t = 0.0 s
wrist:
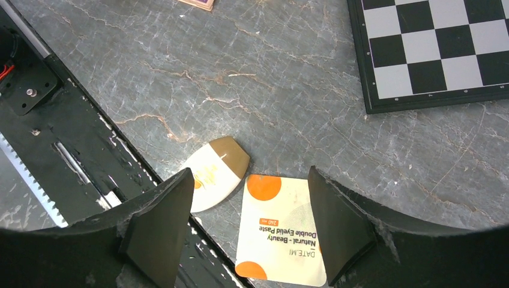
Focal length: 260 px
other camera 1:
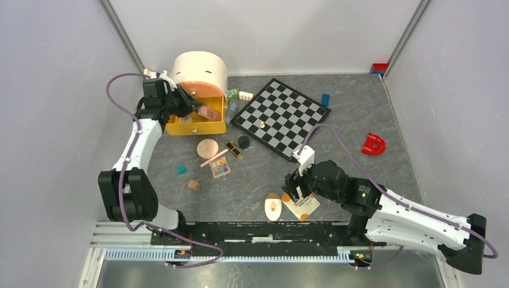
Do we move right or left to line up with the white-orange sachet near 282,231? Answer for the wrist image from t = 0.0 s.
For alignment with the white-orange sachet near 282,231, the direction of travel is right.

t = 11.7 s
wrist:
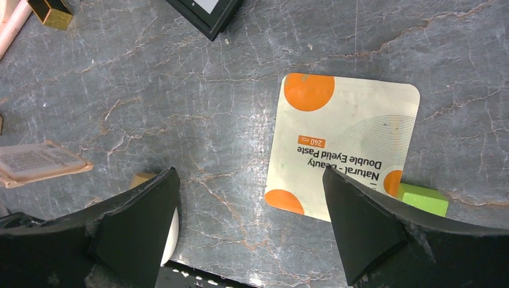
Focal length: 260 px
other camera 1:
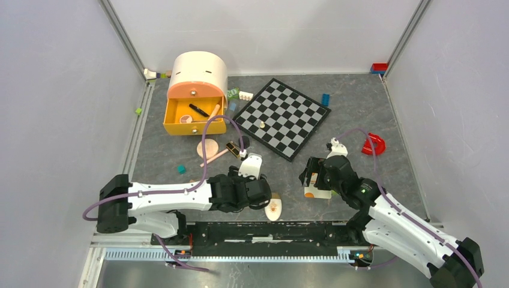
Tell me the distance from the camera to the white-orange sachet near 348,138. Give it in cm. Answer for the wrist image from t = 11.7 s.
The white-orange sachet near 348,138 sits 19.5 cm from the camera.

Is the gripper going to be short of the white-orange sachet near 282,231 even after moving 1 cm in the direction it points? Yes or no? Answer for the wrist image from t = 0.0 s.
yes

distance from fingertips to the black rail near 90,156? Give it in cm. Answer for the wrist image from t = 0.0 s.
Straight-line range from the fingertips to the black rail near 90,156: 27.1 cm.

